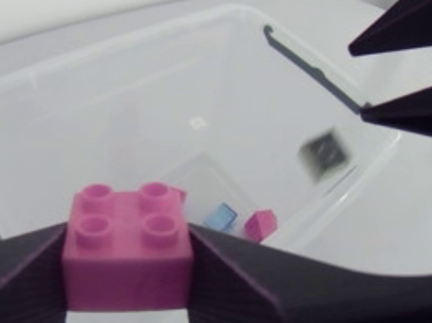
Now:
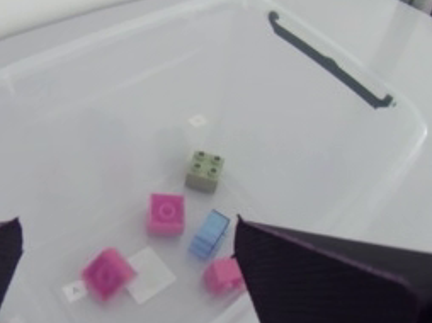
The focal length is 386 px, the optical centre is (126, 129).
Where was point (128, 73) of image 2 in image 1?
[137, 76]
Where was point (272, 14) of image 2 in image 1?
[267, 27]
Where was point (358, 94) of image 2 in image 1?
[341, 101]
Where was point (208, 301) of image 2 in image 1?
hidden
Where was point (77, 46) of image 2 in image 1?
[95, 51]
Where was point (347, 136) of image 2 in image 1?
[331, 140]
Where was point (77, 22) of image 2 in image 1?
[86, 27]
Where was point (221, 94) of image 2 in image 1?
[219, 98]
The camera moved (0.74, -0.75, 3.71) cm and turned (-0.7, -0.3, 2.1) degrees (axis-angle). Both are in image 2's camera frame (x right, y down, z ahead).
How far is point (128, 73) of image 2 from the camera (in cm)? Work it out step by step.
In image 1: (137, 76)
Lens distortion: small
Without the rotation = (137, 76) rotated by (0.7, 0.3, -2.1) degrees = (137, 71)
Disparity in x = 137 − 128 = 9 px, too small to triangulate
Estimated depth ≈ 26.7 cm
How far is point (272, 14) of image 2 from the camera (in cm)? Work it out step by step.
In image 1: (267, 27)
Lens distortion: too large to triangulate
Estimated depth ≈ 28.5 cm
